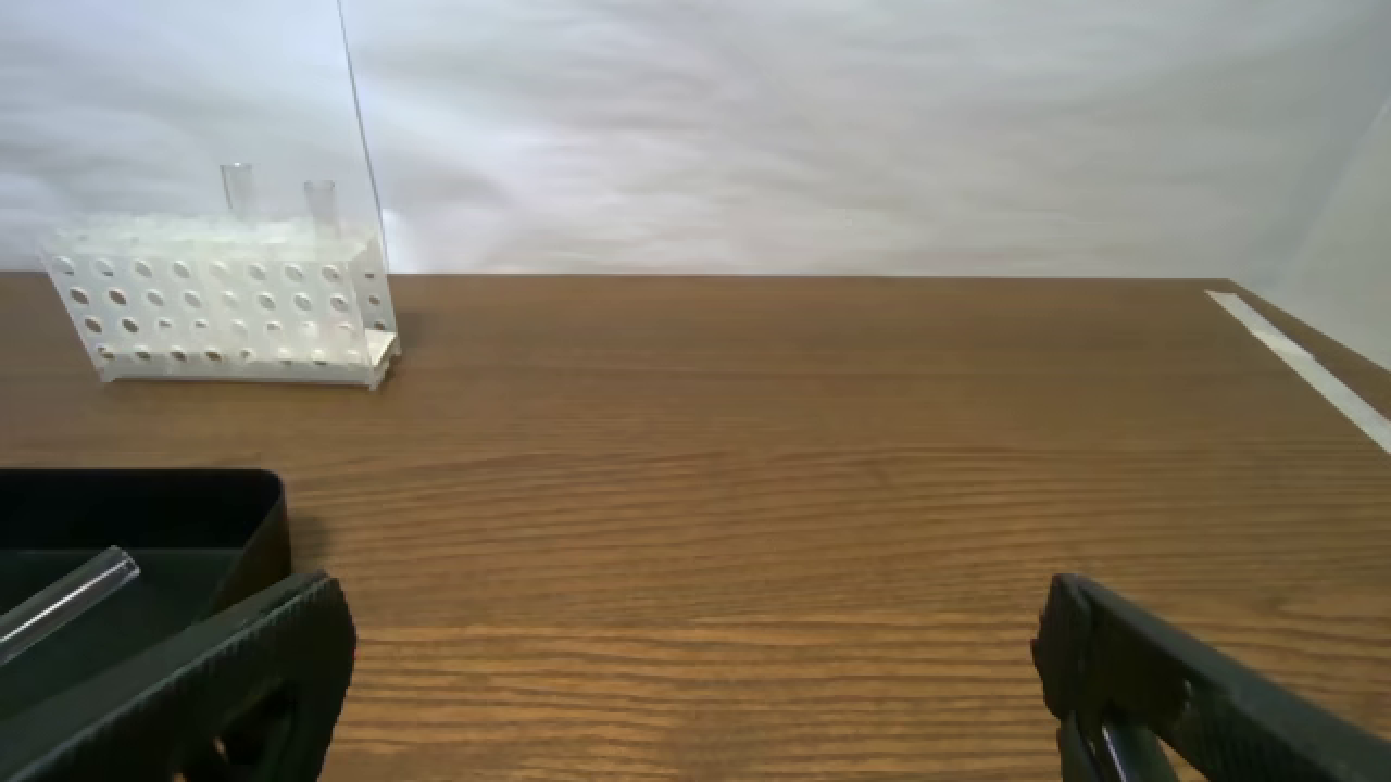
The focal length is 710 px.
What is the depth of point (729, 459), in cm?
40.8
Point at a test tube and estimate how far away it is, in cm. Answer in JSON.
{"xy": [90, 585], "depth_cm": 30.3}
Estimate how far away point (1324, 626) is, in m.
0.32
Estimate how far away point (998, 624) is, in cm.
31.5
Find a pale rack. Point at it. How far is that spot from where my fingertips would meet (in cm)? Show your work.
Where the fingertips would meet: pixel (699, 609), depth ≈ 9.8 cm
Pale rack: pixel (205, 300), depth ≈ 42.4 cm
Ahead = object depth − fingertip depth = 42.4 − 9.8 = 32.6 cm
Right of the fingertips ≈ -29.6 cm
Down from the fingertips ≈ -8.8 cm
Total distance = √(ahead² + right² + down²) = √(32.6² + (-29.6)² + (-8.8)²) = 44.9 cm
